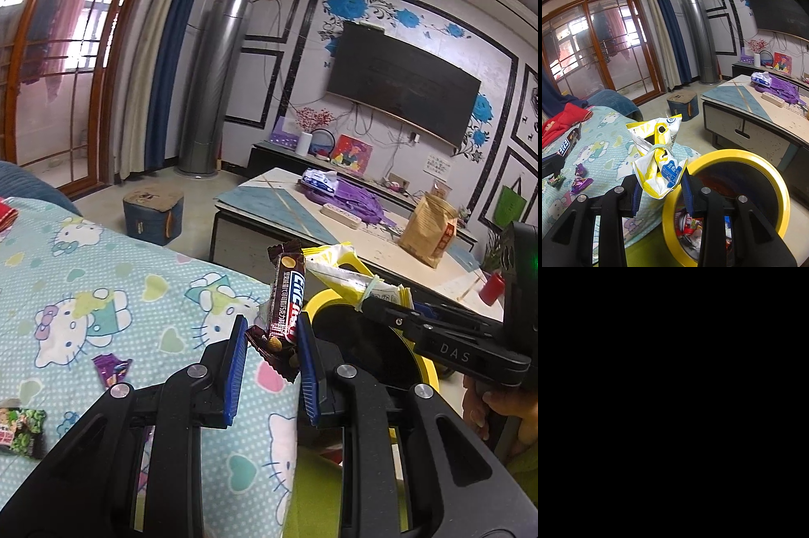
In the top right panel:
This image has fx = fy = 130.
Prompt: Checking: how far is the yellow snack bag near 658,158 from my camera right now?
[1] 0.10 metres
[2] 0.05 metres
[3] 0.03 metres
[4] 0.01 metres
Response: 1

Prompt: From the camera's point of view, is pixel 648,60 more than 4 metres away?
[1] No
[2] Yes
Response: 1

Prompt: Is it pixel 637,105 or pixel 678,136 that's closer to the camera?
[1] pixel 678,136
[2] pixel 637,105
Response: 1

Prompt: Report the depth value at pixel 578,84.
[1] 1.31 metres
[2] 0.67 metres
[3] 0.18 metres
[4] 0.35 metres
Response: 1

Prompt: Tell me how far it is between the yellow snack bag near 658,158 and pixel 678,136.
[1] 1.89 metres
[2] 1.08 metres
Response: 2

